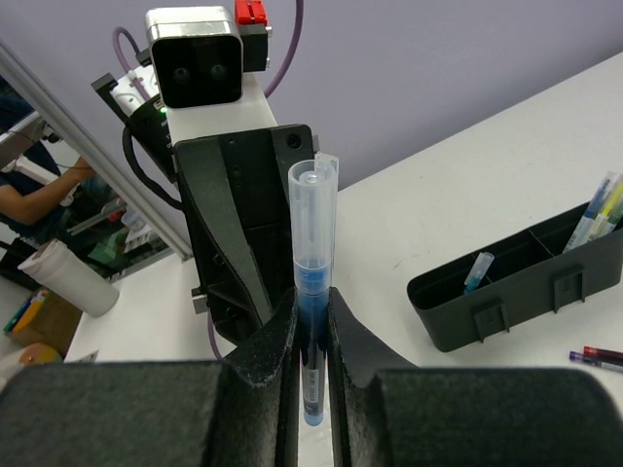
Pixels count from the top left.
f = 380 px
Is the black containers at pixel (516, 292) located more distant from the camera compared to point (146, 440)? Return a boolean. True
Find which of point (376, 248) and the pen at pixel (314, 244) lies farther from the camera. Point (376, 248).
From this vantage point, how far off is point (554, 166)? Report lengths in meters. 0.607m.
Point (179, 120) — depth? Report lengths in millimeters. 196mm.
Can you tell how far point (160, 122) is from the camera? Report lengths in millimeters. 247mm.
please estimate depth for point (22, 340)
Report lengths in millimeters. 2066mm.
